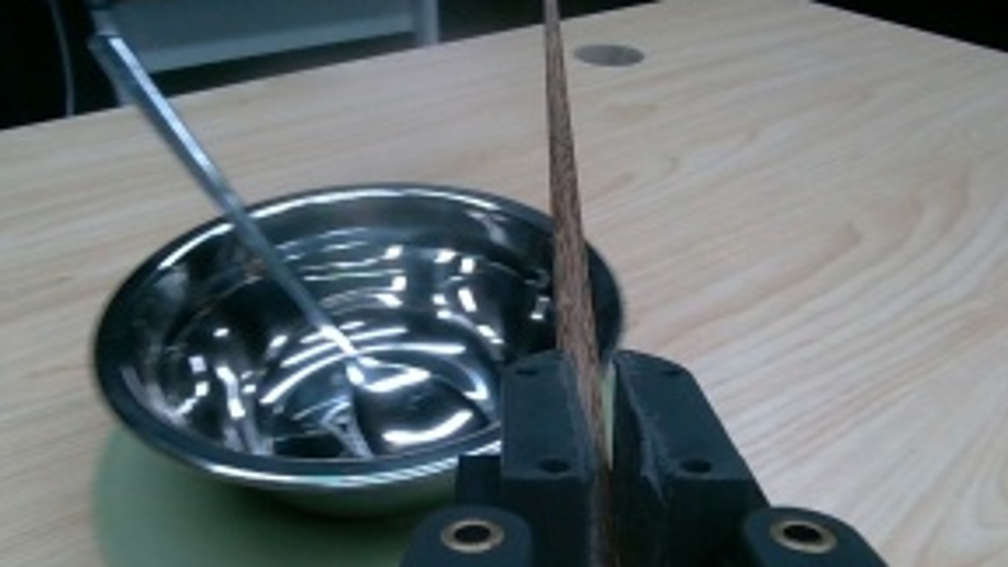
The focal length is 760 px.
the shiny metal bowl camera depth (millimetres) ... 215
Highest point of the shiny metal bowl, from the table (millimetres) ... 53
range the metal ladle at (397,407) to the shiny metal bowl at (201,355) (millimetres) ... 57
